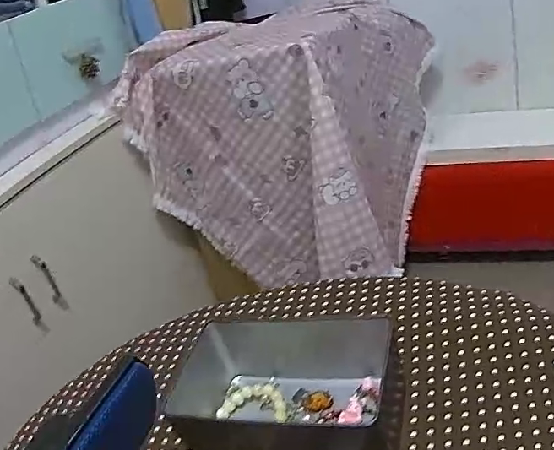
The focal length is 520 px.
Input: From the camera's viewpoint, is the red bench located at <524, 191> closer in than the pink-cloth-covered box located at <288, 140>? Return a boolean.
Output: False
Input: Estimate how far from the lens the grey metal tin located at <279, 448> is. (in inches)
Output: About 11.9in.
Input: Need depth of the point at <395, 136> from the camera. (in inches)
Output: About 53.1in.
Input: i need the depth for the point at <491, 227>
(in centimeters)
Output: About 143.3cm.
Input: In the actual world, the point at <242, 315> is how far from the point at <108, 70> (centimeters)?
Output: About 93.7cm.
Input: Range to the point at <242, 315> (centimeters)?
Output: About 49.4cm.
